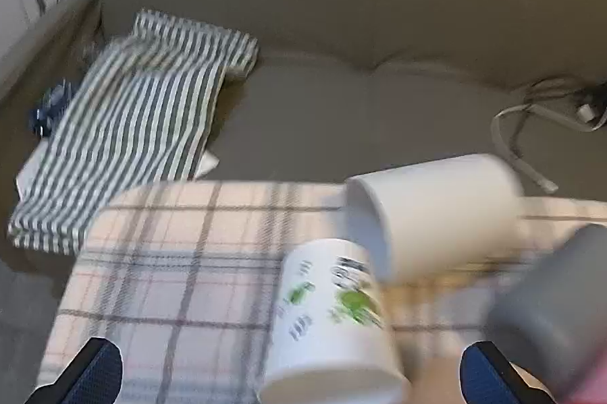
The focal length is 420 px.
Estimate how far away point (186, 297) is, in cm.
26.4
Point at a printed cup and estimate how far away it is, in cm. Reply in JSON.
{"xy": [335, 331], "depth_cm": 17.8}
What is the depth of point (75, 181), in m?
0.584
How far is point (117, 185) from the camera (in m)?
0.579
